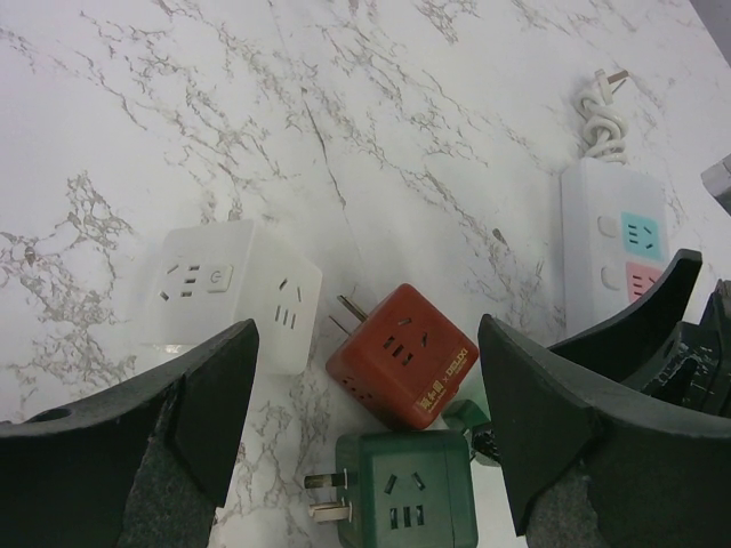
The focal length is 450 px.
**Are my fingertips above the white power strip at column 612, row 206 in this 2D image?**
No

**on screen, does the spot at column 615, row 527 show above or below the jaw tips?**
Below

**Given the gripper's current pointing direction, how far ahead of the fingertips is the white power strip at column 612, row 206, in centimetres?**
Approximately 17.7 centimetres

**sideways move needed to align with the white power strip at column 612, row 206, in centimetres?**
Right: 18.6 centimetres

